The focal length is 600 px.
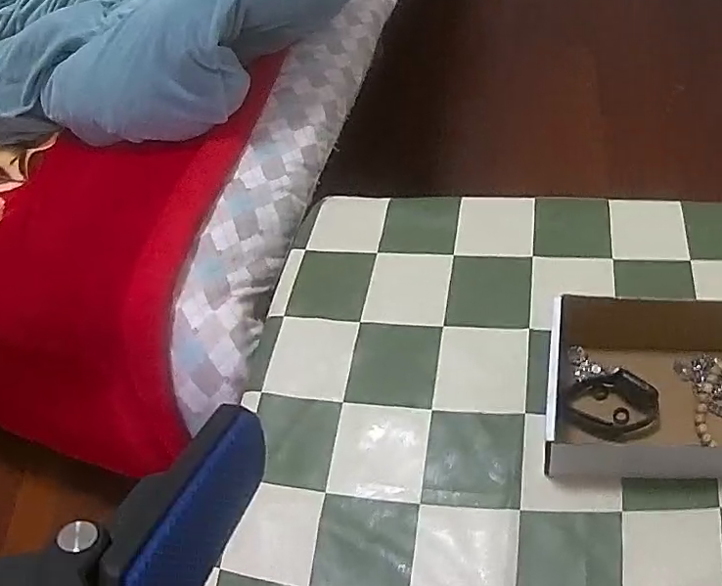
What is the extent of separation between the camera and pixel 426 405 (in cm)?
48.2

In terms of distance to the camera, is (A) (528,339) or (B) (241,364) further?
(B) (241,364)

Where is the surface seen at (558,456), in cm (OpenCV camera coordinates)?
(13.1, 11.5, 38.8)

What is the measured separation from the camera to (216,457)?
0.338ft

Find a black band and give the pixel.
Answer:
(609, 408)

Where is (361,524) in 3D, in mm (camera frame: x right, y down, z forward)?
(-6, 176, 437)

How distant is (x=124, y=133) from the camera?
656mm

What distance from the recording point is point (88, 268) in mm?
590

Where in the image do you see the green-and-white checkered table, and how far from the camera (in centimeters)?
[464,547], 40.8 centimeters

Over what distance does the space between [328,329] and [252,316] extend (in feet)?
0.313

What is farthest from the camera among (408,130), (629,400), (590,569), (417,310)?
(408,130)

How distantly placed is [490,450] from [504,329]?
11.2cm

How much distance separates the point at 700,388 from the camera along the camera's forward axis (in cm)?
42.0

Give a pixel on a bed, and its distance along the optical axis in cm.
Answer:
(15, 273), 62.1 cm

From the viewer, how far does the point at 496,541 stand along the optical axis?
40.4cm

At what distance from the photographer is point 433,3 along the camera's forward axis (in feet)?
5.711

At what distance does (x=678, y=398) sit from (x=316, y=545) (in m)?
0.308

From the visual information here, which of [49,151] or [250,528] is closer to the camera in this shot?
[250,528]

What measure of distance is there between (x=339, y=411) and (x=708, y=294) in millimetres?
342

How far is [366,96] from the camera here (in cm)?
149.6
